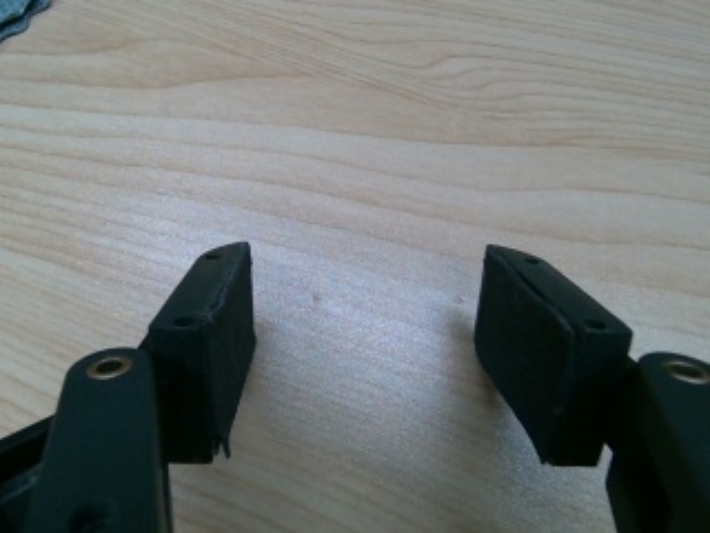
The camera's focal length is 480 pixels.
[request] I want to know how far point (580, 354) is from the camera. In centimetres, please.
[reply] 6.6 centimetres
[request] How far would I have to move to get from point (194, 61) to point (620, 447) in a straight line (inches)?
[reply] 5.9 inches
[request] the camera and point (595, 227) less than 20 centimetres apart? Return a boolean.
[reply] True
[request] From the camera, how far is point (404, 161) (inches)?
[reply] 5.3 inches
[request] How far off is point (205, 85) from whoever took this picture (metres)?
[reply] 0.146 metres
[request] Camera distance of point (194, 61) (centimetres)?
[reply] 15.1 centimetres
